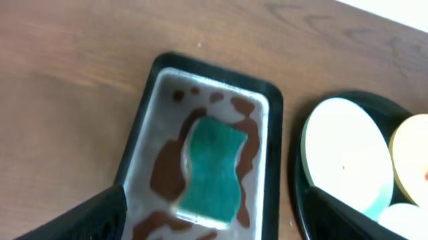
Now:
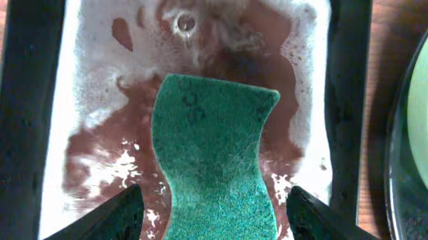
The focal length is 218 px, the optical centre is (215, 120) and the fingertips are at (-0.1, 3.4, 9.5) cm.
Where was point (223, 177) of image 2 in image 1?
[220, 167]
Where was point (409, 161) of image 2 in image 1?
[303, 175]
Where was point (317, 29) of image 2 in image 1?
[261, 114]
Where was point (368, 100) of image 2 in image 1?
[285, 150]
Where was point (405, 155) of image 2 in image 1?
[301, 173]
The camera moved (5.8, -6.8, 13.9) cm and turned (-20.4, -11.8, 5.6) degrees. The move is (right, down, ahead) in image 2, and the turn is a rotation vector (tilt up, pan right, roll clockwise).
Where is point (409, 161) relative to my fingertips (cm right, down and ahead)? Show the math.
Match in image 1: (303, 175)
Lens distortion: small
Corrected for the turn = (303, 175) rotated by (20.4, 11.8, -5.6) degrees = (360, 86)
Parallax in y = 86 - 161 = -75 px
Pixels from centre = 86 - 120 = -34 px
Depth = (focal length × move down - pixels from centre × move ahead) / parallax = (218 × (-6.8) - (-34) × 13.9) / (-75) = (-1482.4 - (-472.6)) / (-75) = -1009.8 / (-75) = 13.5 cm
Right of the camera ≈ 12.2 cm
Down from the camera ≈ 2.6 cm
Offset = (right, down, depth) - fingertips = (12.2, 2.6, 13.5) - (-0.1, 3.4, 9.5) = (12.3, -0.8, 4.0) cm
Between the fingers? no
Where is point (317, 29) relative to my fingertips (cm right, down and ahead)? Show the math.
Match in image 1: (261, 114)
Lens distortion: small
Corrected for the turn = (261, 114) rotated by (20.4, 11.8, -5.6) degrees = (312, 20)
Parallax in y = 20 - 29 = -9 px, too small to triangulate
Estimated depth ≈ 15.1 cm
Right of the camera = (x - centre x) × depth / focal length = (317 - 215) × 15.1 / 218 = 7.1 cm
Down from the camera = (y - centre y) × depth / focal length = (29 - 120) × 15.1 / 218 = -6.3 cm
Offset = (right, down, depth) - fingertips = (7.1, -6.3, 15.1) - (-0.1, 3.4, 9.5) = (7.2, -9.7, 5.6) cm
Between the fingers? no
